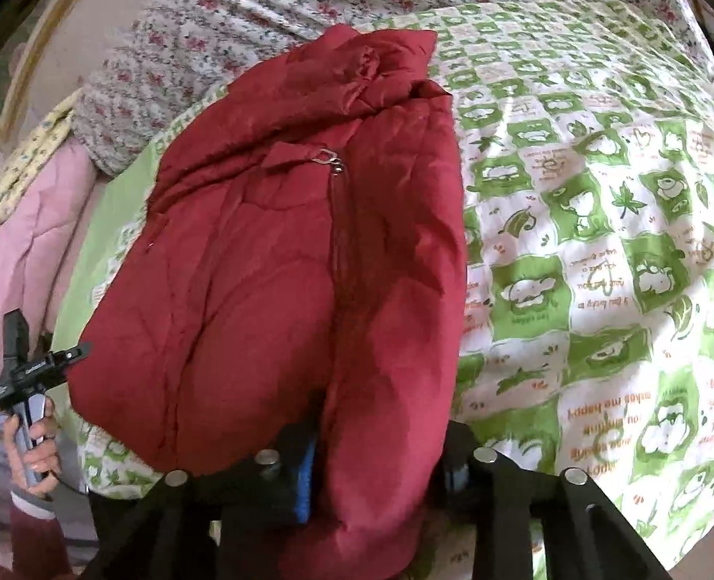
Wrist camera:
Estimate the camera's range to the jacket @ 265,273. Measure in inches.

7.7in

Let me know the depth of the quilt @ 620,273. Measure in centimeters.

11.3cm

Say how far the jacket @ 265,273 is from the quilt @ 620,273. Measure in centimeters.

20.6cm

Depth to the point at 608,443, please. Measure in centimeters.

6.9cm

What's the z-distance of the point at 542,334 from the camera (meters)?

0.119m

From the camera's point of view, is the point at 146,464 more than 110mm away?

yes

